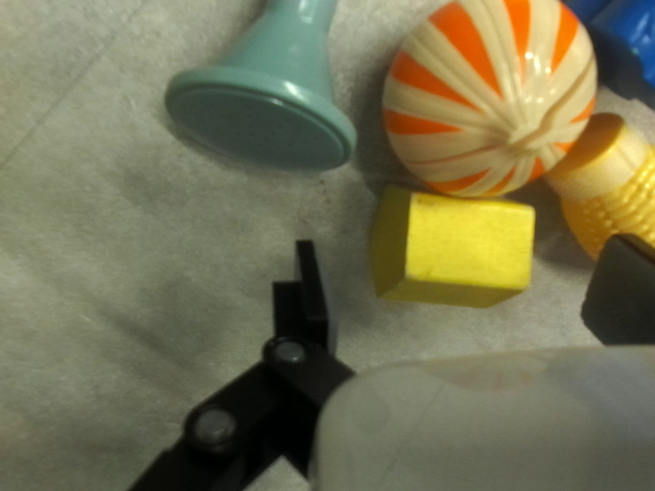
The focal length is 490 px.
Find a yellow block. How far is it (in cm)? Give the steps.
Position in the image: (466, 241)
Endpoints: (370, 240), (531, 258)
Size in the image = sqrt((531 - 370)**2 + (258 - 240)**2) = 162 px
Actual size ~ 5.1 cm
Depth = focal length * actual size / size in the image = 490 * 5.1 / 162 = 15.4 cm
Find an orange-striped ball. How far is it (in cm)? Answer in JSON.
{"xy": [484, 91], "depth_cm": 11.3}
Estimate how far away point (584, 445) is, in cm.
6.7
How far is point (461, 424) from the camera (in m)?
0.07
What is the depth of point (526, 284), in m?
0.15
